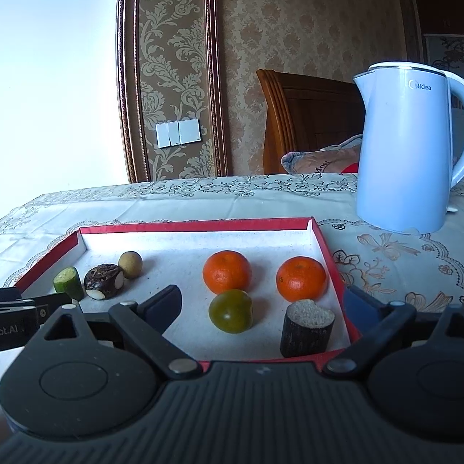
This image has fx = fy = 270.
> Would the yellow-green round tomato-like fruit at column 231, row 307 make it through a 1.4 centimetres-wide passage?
no
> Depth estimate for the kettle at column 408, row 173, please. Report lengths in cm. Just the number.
31.3
